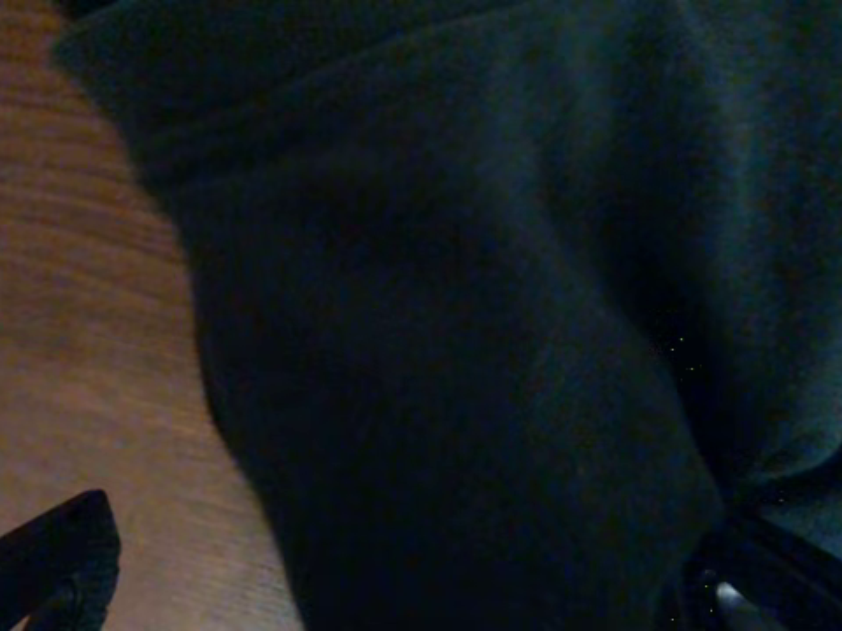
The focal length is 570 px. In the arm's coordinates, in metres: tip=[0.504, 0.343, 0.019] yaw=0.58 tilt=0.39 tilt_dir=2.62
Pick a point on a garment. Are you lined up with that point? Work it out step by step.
Garment: pixel (565, 221)
Spot straight below the gripper: (409, 477)
Error right in the image ≈ 0.028 m
Error up in the image ≈ 0.050 m
Image right, in the arm's axes = (cos(yaw), sin(yaw)) = (cos(0.58), sin(0.58)) = (0.836, 0.548)
Image up, in the arm's axes = (-sin(yaw), cos(yaw)) = (-0.548, 0.836)
Move = error right × image right + error up × image up = 0.028 × (0.836, 0.548) + 0.050 × (-0.548, 0.836) = (-0.004, 0.057) m
Target = tip + move = (0.504, 0.343) + (-0.004, 0.057) = (0.500, 0.400) m
Distance to move = √((-0.004)² + 0.057²) = 0.057 m
Lined up (within 0.02 m)? 0.057 ≥ 0.02, so no
